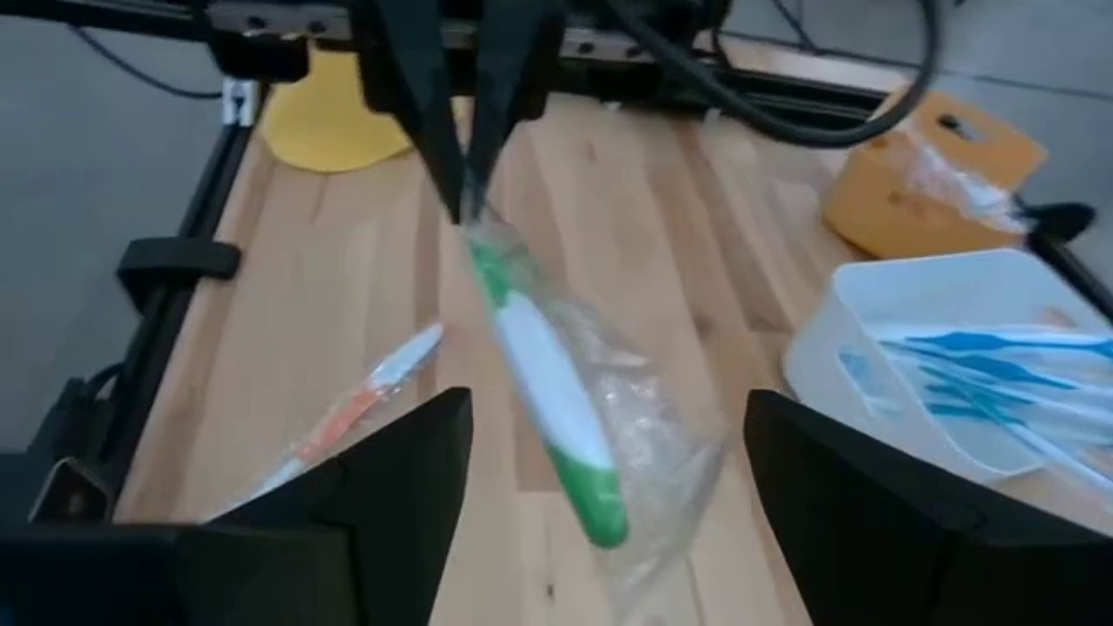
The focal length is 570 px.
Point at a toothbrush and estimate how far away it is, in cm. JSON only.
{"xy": [550, 385], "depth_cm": 10.6}
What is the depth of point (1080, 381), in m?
0.328
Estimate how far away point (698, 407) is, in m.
0.360
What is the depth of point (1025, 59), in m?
3.870
